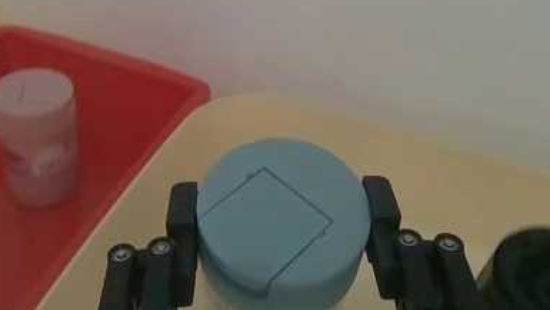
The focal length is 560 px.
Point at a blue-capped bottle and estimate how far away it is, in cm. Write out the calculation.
Location: (275, 232)
Opposite edges: (199, 229), (369, 224)
Size in the image = √((369 - 199)² + (229 - 224)²) = 170 px
Actual size ≈ 4.6 cm
Depth = focal length × actual size / size in the image = 560 × 4.6 / 170 = 15.2 cm
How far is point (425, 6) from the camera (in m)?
0.379
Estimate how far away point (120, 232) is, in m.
0.282
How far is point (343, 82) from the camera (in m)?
0.431
